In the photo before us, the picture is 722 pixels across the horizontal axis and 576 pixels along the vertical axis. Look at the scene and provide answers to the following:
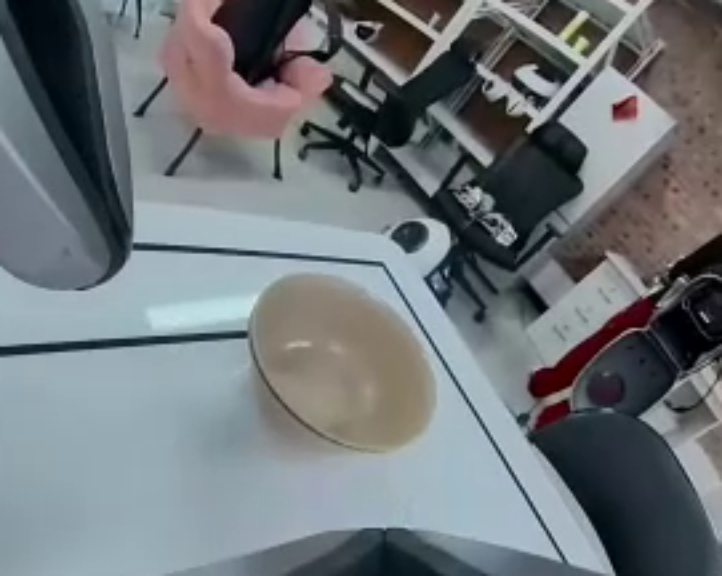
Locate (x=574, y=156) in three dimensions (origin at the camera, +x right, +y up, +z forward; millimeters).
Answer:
(1170, 753, 2031)

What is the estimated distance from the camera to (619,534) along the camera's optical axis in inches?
20.26

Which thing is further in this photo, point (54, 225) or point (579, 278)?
point (579, 278)

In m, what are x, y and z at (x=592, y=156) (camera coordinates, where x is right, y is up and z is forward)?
(1.325, 0.788, 2.085)

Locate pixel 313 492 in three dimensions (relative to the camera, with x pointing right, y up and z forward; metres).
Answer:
(-0.028, -0.114, 0.208)

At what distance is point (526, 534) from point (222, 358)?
0.260 metres

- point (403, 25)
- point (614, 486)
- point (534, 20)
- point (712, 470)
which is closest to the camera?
point (614, 486)

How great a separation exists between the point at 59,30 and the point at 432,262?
65.65 inches

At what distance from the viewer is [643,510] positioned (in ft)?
1.671

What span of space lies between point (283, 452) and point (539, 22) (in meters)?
3.610

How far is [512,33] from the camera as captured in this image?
2806mm

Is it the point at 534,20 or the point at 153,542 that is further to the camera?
the point at 534,20

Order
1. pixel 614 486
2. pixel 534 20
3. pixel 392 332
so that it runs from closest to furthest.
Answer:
pixel 392 332
pixel 614 486
pixel 534 20

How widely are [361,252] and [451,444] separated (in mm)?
211

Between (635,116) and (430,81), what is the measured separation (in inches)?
47.58

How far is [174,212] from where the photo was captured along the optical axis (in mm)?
304

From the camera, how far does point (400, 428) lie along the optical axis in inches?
8.76

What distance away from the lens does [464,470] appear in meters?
0.280

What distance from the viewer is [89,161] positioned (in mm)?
105

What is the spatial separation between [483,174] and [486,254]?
25.45 inches

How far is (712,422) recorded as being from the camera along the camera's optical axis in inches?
67.97

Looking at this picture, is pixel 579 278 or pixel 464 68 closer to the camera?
pixel 464 68

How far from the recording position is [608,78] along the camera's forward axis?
77.60 inches
